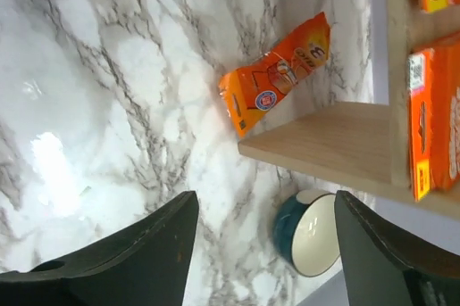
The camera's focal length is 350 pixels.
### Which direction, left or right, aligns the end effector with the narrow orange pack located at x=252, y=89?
left

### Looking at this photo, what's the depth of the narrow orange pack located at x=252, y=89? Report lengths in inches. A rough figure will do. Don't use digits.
fifteen inches

